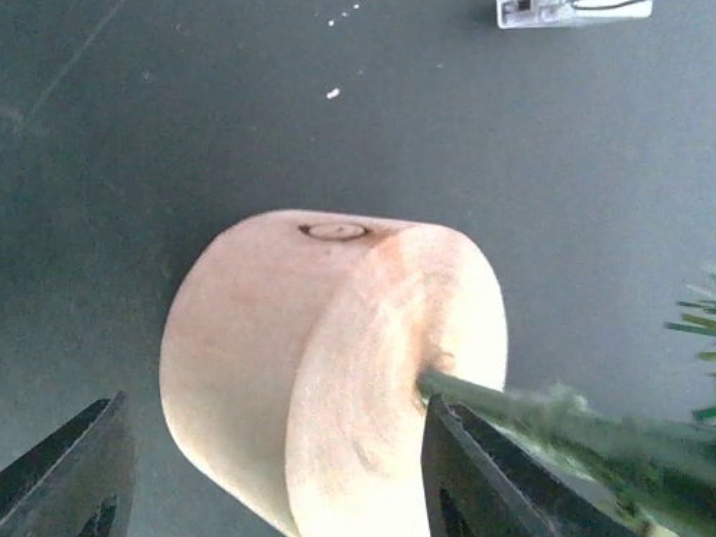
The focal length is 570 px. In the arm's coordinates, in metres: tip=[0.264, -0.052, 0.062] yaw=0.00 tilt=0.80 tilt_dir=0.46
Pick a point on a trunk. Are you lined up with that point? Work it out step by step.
Trunk: at (565, 428)
Where the gripper would land if lowered vertically: (127, 351)
Error right in the image ≈ 0.047 m
Error up in the image ≈ -0.004 m
Image right, in the arm's axes = (cos(yaw), sin(yaw)) = (cos(0.00), sin(0.00)) = (1.000, 0.000)
Image up, in the arm's axes = (-sin(yaw), cos(yaw)) = (0.000, 1.000)
Move = error right × image right + error up × image up = 0.047 × (1.000, 0.000) + (-0.004) × (0.000, 1.000) = (0.047, -0.004) m
Goal = tip + move = (0.264, -0.052) + (0.047, -0.004) = (0.311, -0.056) m
Distance to move = √(0.047² + (-0.004)²) = 0.047 m
Lined up (within 0.02 m)? 0.047 ≥ 0.02, so no
